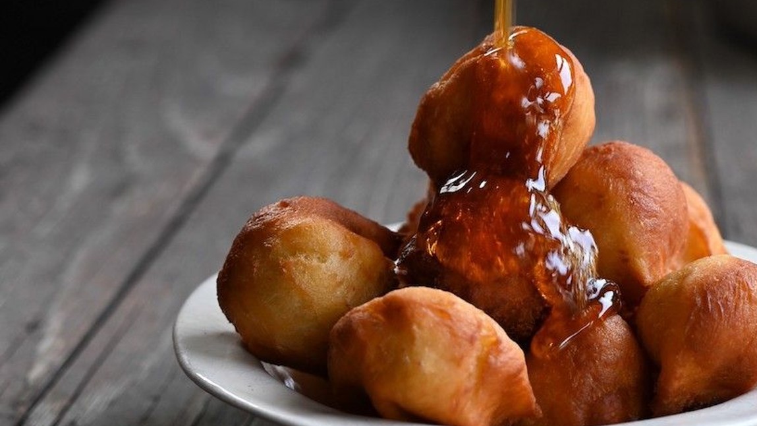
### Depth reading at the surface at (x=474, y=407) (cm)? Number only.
43.4

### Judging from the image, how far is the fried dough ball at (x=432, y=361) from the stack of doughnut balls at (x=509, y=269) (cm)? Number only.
3.8

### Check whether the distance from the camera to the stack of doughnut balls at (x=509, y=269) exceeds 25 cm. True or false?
True.

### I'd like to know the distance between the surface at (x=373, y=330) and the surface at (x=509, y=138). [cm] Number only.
6.2

